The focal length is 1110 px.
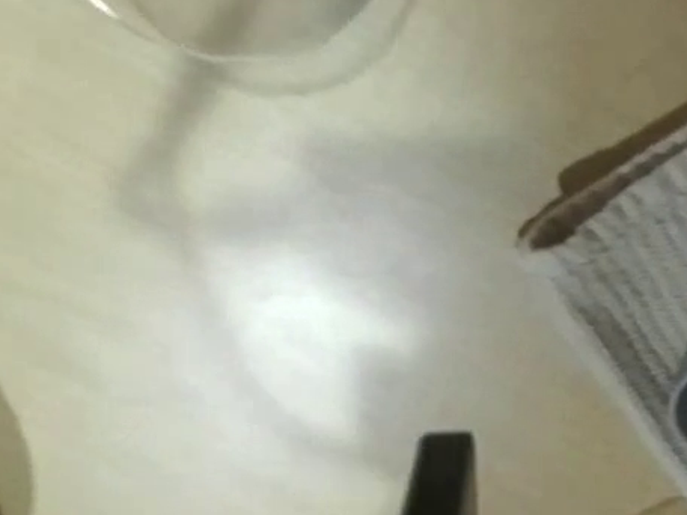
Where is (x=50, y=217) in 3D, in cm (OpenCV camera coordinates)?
(-9.4, -1.2, 39.6)

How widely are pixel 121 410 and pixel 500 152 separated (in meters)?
0.18

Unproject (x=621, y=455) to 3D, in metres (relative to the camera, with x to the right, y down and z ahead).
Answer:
(0.098, 0.070, 0.380)

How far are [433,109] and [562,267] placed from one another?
0.206 ft

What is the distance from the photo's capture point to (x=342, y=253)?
0.37 meters

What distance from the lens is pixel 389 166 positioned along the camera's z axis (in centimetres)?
35.3

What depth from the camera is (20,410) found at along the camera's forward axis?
441mm

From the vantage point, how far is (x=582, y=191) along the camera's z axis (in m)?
0.33

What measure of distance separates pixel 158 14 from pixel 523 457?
7.38 inches

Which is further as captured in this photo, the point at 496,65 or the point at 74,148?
the point at 74,148

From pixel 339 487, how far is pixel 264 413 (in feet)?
0.13

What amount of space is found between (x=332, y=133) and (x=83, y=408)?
15.3cm

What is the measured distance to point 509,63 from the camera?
1.075 ft

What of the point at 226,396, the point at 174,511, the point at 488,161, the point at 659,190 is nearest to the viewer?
the point at 659,190

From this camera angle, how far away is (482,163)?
1.128ft

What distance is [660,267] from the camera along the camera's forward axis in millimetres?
326

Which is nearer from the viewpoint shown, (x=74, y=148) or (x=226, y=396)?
(x=74, y=148)

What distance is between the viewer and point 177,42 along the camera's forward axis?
35.2 cm

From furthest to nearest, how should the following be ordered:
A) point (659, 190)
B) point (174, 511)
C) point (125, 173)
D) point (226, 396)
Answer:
point (174, 511) → point (226, 396) → point (125, 173) → point (659, 190)

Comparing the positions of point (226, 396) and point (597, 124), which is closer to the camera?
point (597, 124)

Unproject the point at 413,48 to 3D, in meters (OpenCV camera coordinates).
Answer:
(0.021, -0.061, 0.334)

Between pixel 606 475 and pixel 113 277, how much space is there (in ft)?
0.60

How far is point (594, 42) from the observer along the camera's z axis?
1.040ft
